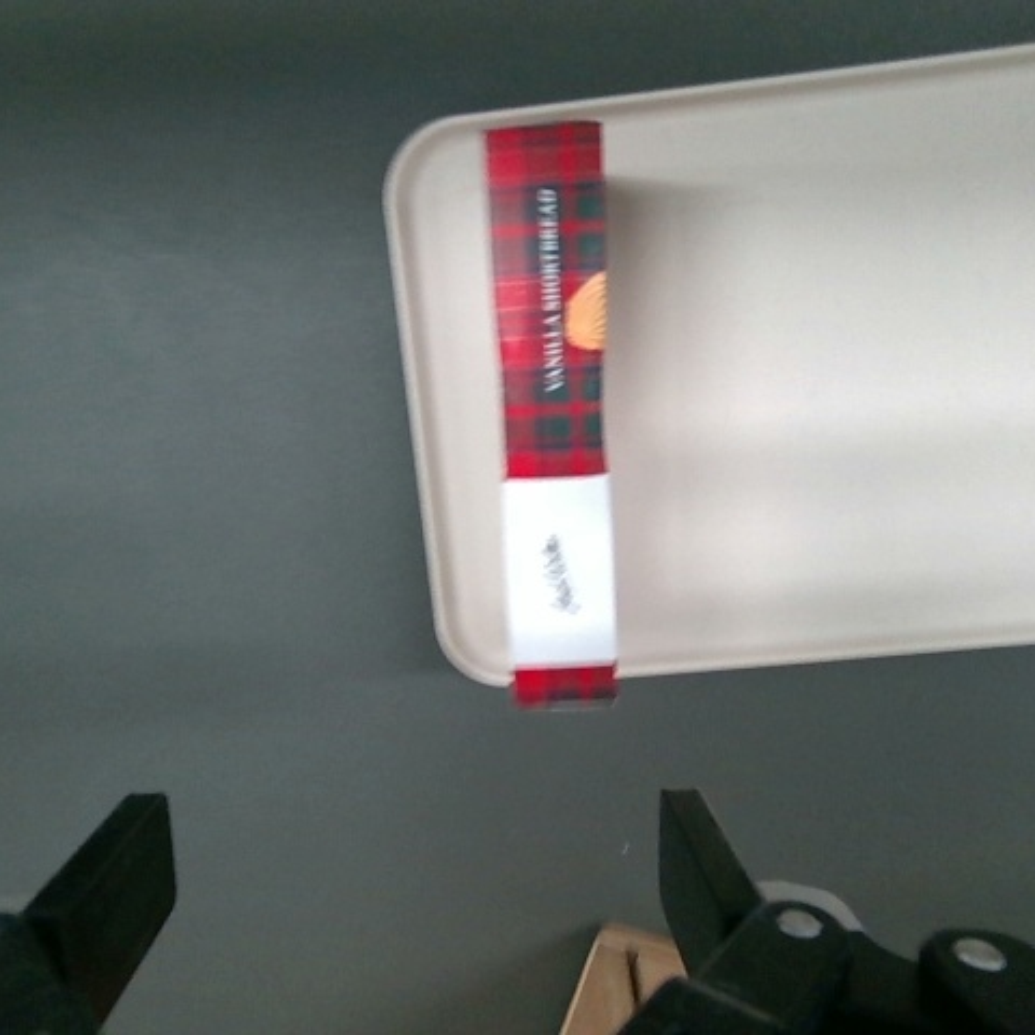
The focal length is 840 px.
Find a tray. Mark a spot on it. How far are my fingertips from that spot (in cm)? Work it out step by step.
Where the fingertips would meet: at (409, 796), depth ≈ 16.3 cm
Tray: at (880, 356), depth ≈ 38.5 cm
Ahead = object depth - fingertip depth = 38.5 - 16.3 = 22.2 cm
Right of the fingertips ≈ 20.1 cm
Down from the fingertips ≈ -13.2 cm
Total distance = √(ahead² + right² + down²) = √(22.2² + 20.1² + (-13.2)²) = 32.7 cm
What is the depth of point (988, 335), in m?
0.38
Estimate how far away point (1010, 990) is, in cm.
8.8
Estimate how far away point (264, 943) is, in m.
0.47
